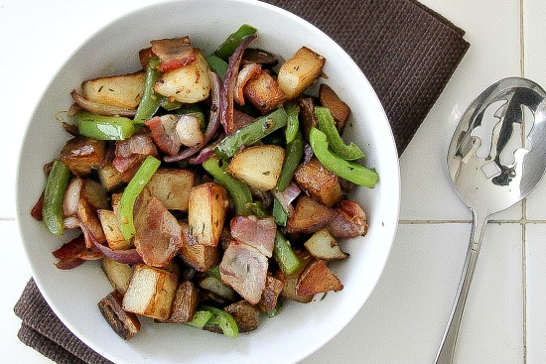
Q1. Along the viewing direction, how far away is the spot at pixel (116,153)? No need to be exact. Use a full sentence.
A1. The spot at pixel (116,153) is at a depth of 62 centimetres.

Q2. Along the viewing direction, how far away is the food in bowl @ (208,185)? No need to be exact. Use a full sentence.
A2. The food in bowl @ (208,185) is at a depth of 61 centimetres.

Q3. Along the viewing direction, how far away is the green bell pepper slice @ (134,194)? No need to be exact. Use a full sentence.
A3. The green bell pepper slice @ (134,194) is at a depth of 61 centimetres.

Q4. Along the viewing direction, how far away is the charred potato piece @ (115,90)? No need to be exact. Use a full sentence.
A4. The charred potato piece @ (115,90) is at a depth of 62 centimetres.

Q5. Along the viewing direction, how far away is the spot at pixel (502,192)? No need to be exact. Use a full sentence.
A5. The spot at pixel (502,192) is at a depth of 69 centimetres.

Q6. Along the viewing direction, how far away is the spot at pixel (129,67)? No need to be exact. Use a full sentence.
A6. The spot at pixel (129,67) is at a depth of 64 centimetres.

